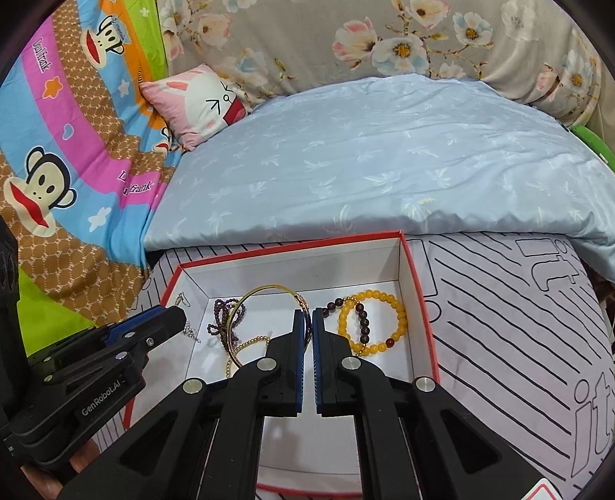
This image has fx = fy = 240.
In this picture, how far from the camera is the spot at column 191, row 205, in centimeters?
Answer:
Roughly 38.1 centimeters.
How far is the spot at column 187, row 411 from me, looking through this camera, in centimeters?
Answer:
Close to 5.3 centimeters.
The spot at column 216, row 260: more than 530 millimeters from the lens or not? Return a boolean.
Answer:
False
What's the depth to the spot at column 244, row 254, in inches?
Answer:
Close to 8.6 inches.
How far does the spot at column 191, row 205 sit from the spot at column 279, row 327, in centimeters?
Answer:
About 28.7 centimeters, straight-line.
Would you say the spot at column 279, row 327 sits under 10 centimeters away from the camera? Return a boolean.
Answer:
False
